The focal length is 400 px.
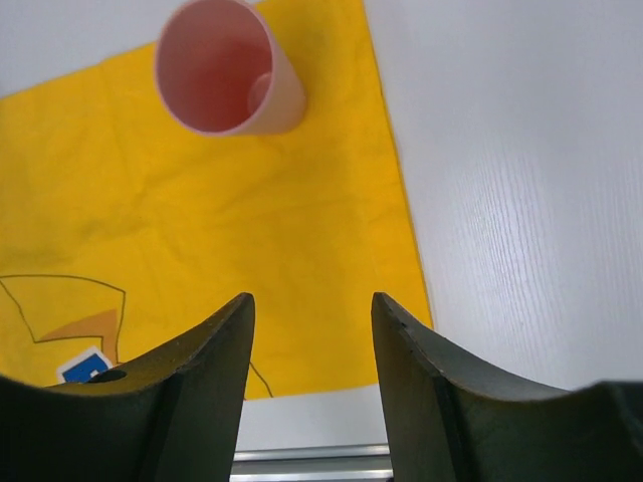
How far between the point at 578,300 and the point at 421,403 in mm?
336

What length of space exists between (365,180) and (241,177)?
0.404 ft

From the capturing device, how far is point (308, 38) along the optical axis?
0.358m

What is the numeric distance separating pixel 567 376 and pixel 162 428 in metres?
0.397

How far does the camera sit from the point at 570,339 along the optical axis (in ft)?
1.150

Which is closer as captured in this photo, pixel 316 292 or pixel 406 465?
pixel 406 465

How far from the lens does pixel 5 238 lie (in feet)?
1.536

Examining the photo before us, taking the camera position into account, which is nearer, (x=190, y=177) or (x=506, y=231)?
(x=506, y=231)

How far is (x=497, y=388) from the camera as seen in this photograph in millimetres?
65

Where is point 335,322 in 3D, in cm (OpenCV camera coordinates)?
(1.4, 7.9, 39.5)

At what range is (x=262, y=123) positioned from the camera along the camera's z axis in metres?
0.280

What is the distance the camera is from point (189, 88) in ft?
0.939

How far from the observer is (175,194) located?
410 mm

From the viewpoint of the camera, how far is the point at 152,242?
42.4 cm

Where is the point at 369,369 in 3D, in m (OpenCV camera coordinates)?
(0.048, 0.125, 0.395)

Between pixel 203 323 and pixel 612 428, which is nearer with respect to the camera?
pixel 612 428

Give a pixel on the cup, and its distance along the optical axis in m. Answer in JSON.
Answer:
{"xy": [226, 70], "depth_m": 0.321}

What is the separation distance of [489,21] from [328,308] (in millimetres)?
293
